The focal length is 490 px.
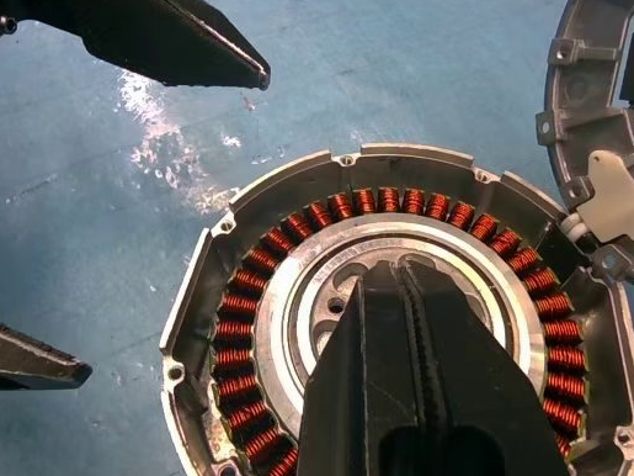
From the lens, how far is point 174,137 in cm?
18.1

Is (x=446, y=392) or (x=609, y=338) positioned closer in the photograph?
(x=446, y=392)

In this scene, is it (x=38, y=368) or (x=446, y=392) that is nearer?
(x=446, y=392)

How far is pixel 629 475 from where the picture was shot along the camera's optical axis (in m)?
0.087

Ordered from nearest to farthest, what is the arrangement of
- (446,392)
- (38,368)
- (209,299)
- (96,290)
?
(446,392) < (38,368) < (209,299) < (96,290)

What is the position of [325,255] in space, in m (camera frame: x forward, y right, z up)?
(0.122, 0.002, -0.004)

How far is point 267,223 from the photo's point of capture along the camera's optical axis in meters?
0.127

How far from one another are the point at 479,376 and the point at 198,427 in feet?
0.222

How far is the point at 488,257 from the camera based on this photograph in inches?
4.59

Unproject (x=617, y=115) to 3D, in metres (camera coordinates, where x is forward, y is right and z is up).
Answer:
(0.100, 0.065, 0.026)

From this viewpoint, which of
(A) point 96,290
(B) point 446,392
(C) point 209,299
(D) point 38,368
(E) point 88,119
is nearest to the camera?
(B) point 446,392

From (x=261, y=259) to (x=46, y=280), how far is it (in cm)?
7.3

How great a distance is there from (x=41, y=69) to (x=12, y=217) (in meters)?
0.075

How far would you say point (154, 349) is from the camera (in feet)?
0.453

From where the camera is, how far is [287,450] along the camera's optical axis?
4.15 inches

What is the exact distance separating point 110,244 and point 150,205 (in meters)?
0.018

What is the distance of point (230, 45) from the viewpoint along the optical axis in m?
0.116

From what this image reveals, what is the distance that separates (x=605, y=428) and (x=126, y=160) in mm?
163

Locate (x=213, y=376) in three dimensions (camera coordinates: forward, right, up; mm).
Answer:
(111, -23, -31)

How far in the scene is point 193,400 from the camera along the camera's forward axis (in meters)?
0.107

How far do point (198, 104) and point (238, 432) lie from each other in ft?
0.423

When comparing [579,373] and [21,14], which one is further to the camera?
[21,14]

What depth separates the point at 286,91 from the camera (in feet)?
0.632
